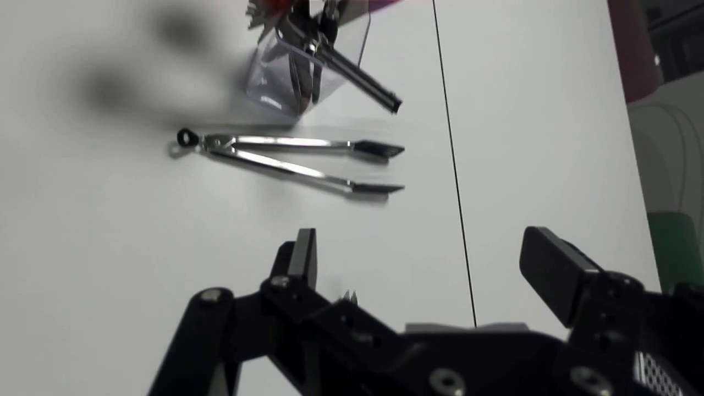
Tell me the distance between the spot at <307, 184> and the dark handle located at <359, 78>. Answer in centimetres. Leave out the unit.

21.3

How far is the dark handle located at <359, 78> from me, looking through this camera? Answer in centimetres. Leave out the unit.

40.8

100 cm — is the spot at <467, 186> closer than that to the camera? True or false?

true

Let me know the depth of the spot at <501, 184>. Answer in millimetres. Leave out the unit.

788

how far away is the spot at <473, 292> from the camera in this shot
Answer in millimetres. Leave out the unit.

702

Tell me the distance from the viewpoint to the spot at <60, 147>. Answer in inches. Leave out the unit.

17.0

